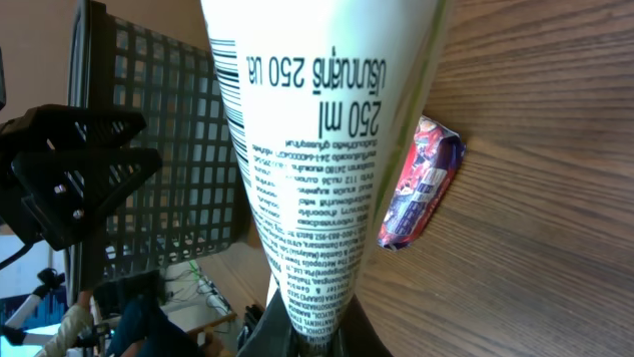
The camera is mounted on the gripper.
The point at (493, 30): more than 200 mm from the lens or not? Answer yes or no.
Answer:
yes
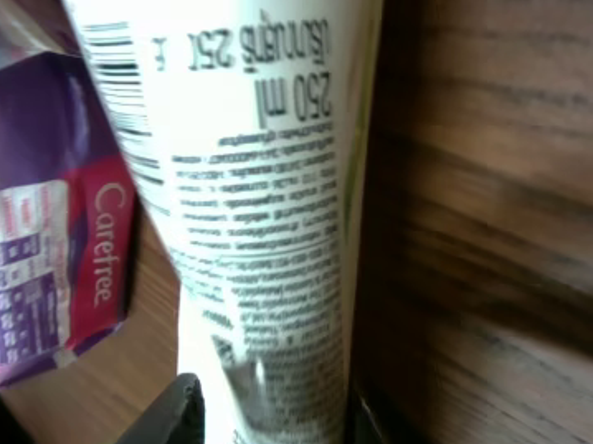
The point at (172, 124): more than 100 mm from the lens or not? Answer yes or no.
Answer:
no
